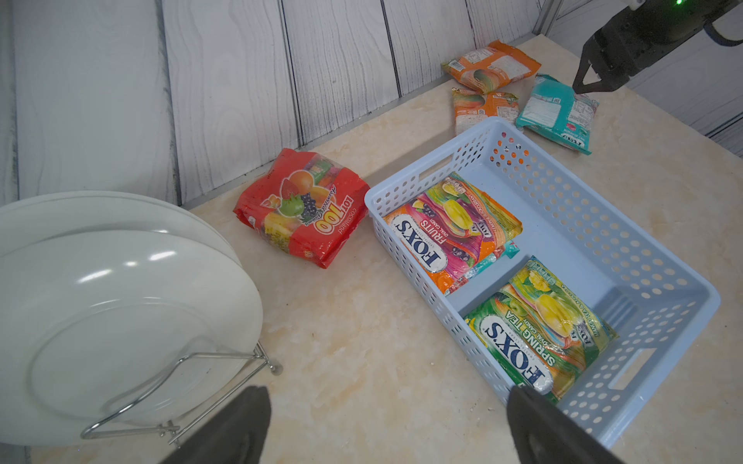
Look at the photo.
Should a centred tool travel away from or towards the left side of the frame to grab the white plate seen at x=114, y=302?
towards
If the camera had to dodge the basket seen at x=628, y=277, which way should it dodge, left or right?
left
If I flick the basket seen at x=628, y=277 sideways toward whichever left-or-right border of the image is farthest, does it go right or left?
left
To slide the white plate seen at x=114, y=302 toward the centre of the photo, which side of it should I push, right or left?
left
